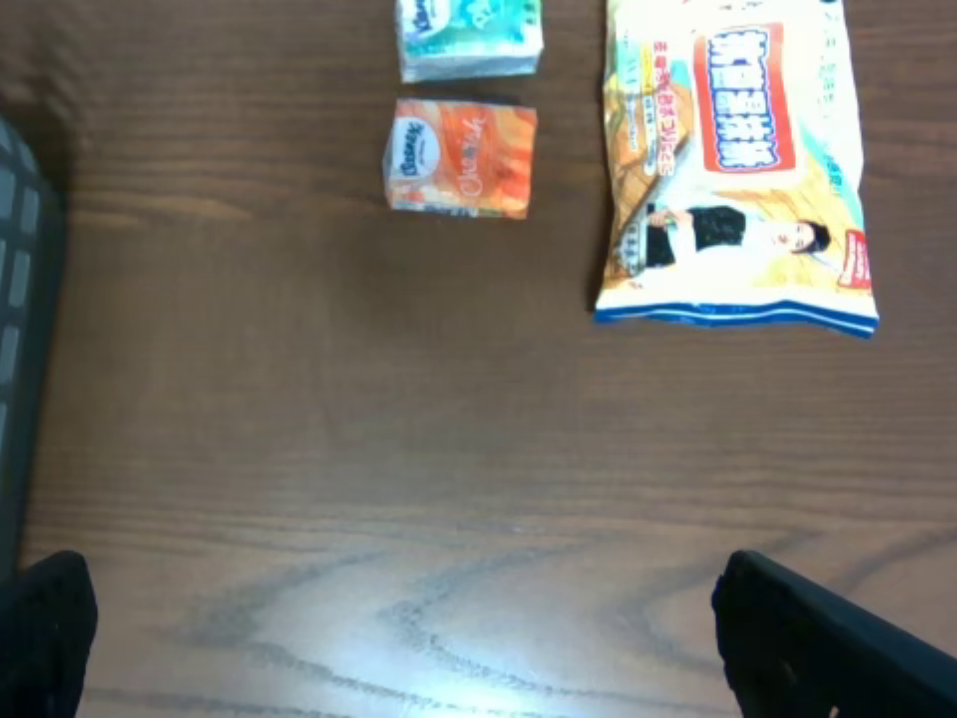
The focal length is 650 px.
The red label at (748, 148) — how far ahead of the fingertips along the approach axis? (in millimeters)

Around 253 mm.

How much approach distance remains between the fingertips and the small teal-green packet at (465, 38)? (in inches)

Around 11.9 in.

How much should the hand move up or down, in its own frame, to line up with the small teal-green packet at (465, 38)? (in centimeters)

Up 7.5 cm.

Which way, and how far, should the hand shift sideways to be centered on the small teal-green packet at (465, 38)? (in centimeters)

Right 3.5 cm.

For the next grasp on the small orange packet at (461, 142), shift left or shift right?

Right.

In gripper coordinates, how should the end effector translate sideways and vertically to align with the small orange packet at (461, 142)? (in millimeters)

Right 32 mm / up 27 mm.

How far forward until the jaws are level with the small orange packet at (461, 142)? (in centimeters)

Around 27.3 cm.

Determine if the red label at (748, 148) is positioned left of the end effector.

No.

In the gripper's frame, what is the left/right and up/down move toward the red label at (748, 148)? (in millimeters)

Right 169 mm / up 28 mm.

